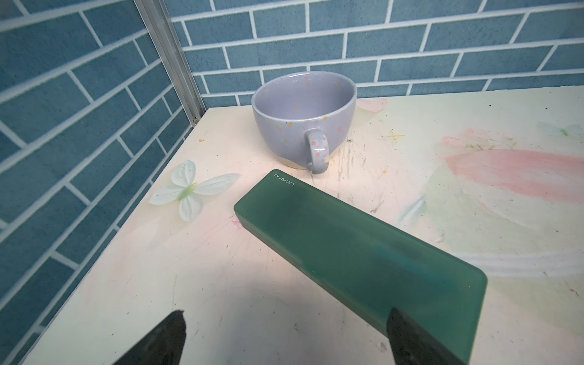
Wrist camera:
Q: Quick one: fingertip distance to the green case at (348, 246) (millimeters)?
A: Close to 97 millimetres.
Q: Quick one: fingertip distance to the lavender cup (millimeters)?
A: Close to 167 millimetres.
